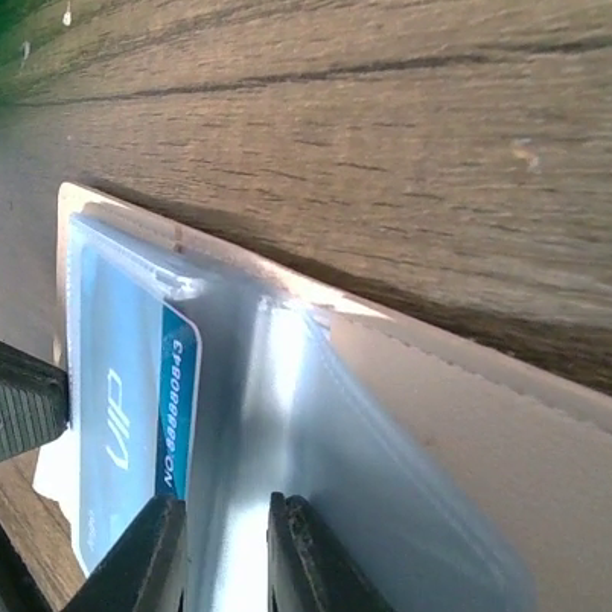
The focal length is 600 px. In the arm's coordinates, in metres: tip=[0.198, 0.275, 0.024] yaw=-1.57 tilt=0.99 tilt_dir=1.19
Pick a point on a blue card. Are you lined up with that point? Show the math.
Blue card: at (174, 393)
Where the gripper would land if lowered vertically: (282, 513)
Error right in the picture ≈ -0.022 m
Error up in the picture ≈ 0.018 m
Picture right, in the arm's axes = (cos(yaw), sin(yaw)) = (cos(-1.57), sin(-1.57)) = (0.001, -1.000)
Picture up, in the arm's axes = (-sin(yaw), cos(yaw)) = (1.000, 0.001)
Move = error right * picture right + error up * picture up = -0.022 * (0.001, -1.000) + 0.018 * (1.000, 0.001) = (0.018, 0.022) m
Target = tip + move = (0.198, 0.275) + (0.018, 0.022) = (0.216, 0.297) m
Length of the move = sqrt(0.018^2 + 0.022^2) = 0.028 m
Lined up (within 0.02 m)? 0.028 >= 0.02, so no
